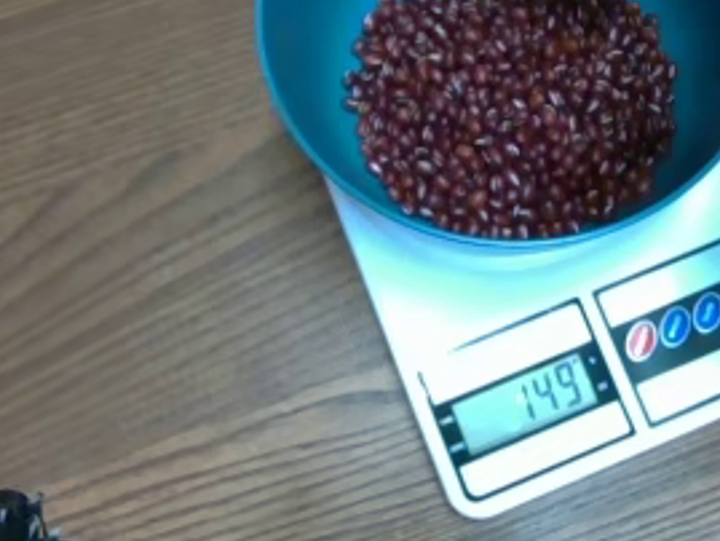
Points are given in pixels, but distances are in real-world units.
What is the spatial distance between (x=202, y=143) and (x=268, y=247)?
0.187 ft

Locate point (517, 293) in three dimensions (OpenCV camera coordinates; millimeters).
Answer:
(61, 9, 330)

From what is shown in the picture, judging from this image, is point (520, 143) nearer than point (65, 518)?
Yes

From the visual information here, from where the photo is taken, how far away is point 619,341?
0.324 metres

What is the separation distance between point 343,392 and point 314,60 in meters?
0.129

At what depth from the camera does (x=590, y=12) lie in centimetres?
32.5

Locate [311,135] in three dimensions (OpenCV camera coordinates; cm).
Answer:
(-1.5, -4.4, 28.8)

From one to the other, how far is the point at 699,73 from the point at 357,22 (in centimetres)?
13.2

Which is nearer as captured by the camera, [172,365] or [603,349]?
[603,349]

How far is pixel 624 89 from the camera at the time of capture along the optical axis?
309 mm

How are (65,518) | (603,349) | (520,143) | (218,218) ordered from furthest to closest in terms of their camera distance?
(218,218), (65,518), (603,349), (520,143)

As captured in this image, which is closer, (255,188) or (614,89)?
(614,89)

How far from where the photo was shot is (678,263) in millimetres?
326

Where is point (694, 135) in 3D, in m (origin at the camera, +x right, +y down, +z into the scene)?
(0.119, -0.048, 0.295)

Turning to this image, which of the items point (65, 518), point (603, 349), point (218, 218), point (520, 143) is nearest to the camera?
point (520, 143)

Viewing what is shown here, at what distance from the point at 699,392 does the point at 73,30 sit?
1.032 ft

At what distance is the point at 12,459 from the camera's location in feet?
1.188

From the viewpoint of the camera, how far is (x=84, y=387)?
36.6cm

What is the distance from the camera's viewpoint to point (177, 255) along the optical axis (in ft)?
1.232

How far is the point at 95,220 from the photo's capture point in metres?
0.384

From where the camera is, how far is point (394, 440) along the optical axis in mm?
345

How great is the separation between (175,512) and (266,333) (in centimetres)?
7.6

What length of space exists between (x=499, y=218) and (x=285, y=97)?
85 mm
